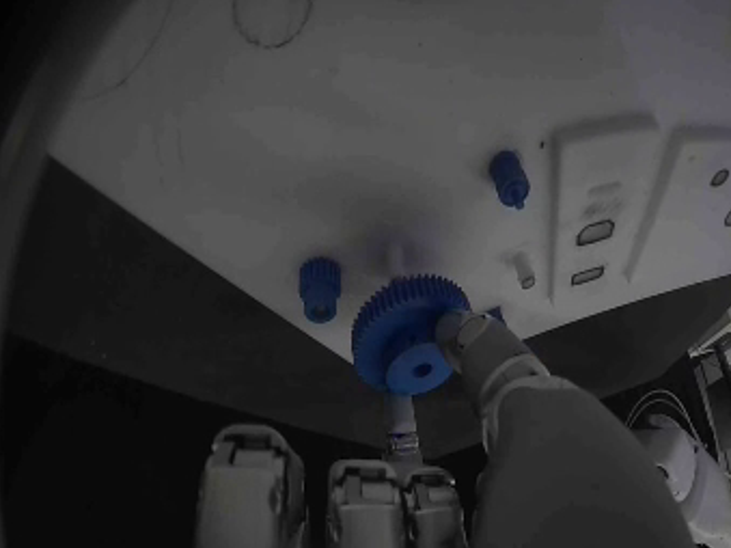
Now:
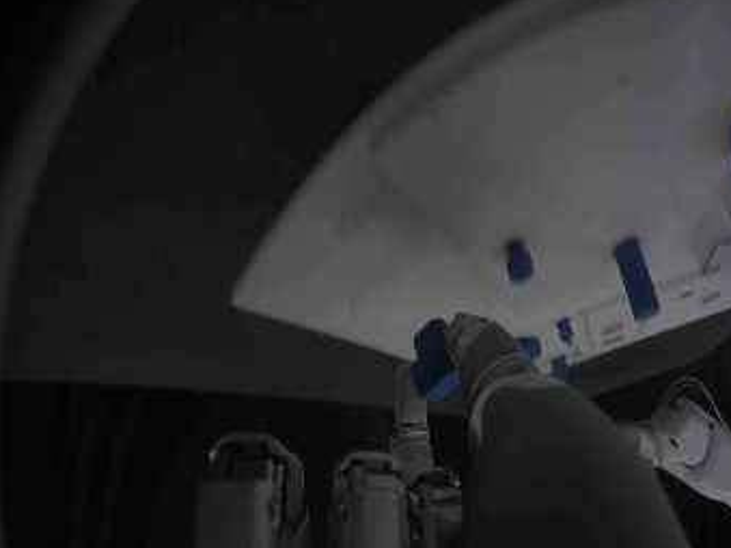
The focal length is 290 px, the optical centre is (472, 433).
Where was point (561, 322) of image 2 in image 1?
[502, 161]
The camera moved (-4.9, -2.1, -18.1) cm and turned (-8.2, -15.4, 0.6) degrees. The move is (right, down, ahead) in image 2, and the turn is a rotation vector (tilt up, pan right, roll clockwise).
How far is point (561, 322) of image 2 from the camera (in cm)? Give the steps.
Match in image 1: (502, 161)
Lens distortion: too large to triangulate
Depth by eye ≈ 26.3 cm
